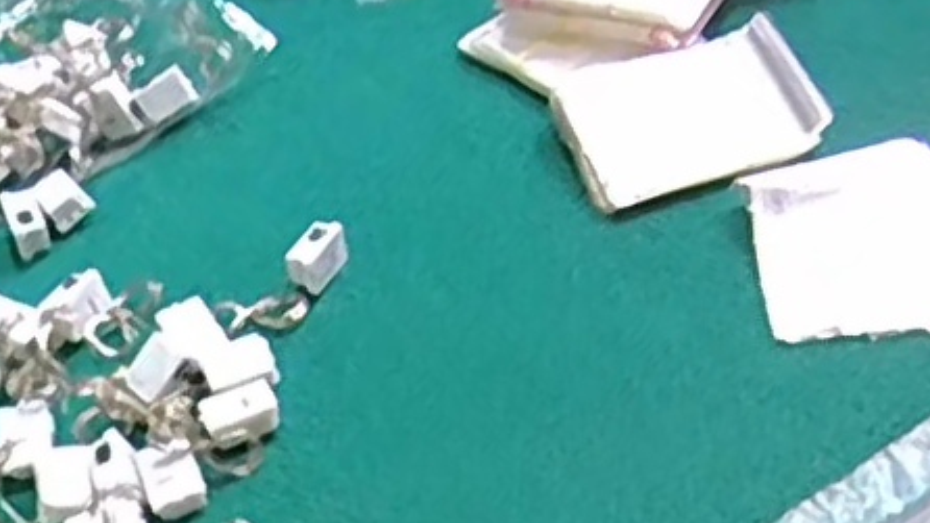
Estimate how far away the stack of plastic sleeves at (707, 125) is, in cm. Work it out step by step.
Edge pixels: (570, 153), (810, 75)
Actual span ≈ 11.4 cm
Apparent span = √((810 − 570)² + (153 − 75)²) = 252 px
Focal length ≈ 1250 px
Distance from the camera = focal length × actual span ÷ apparent span = 1250 × 11.4 ÷ 252 = 56.5 cm
